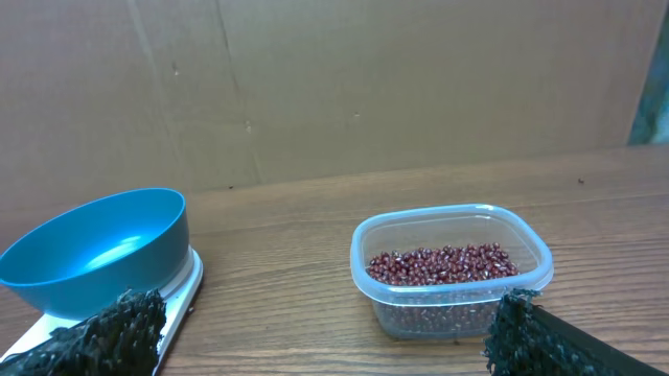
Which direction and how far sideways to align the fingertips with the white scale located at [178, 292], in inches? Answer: Left 6.5 inches.
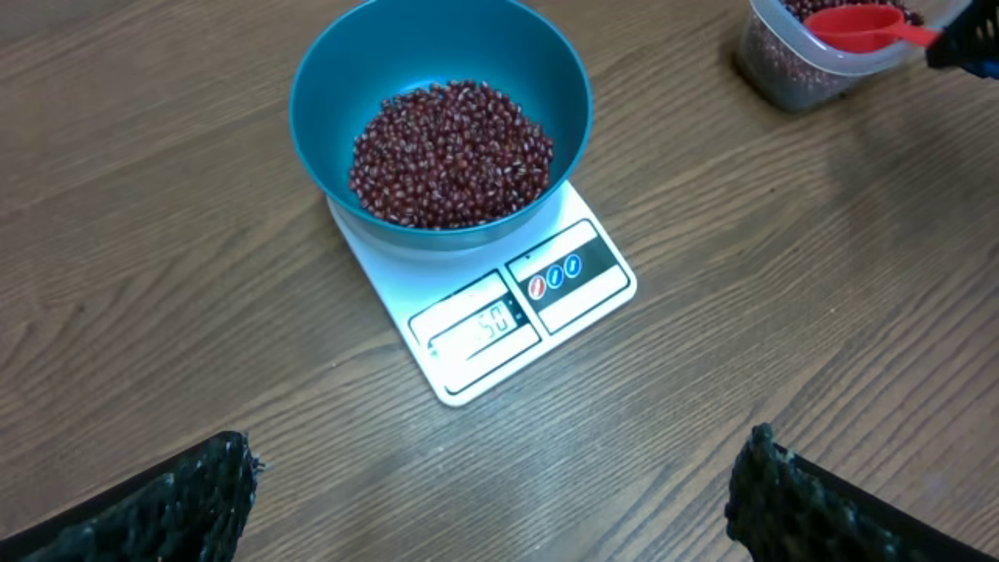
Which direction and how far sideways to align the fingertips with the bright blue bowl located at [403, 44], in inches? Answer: Left 2.6 inches.
